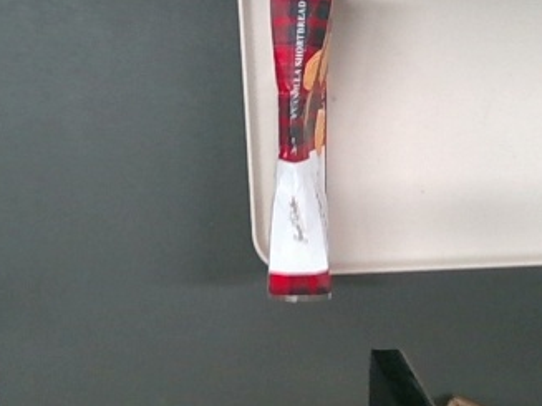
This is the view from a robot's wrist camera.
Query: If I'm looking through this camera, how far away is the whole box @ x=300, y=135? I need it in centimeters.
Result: Somewhere near 39.5 cm.
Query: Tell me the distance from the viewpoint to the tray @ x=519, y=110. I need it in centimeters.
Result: About 49.1 cm.
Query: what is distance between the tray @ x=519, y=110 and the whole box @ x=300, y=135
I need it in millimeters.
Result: It's about 196 mm.
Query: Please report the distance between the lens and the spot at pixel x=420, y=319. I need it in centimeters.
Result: Approximately 52.5 cm.
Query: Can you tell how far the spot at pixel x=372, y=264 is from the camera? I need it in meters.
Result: It's about 0.514 m away.
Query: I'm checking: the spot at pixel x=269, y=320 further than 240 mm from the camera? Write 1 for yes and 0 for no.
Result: 1
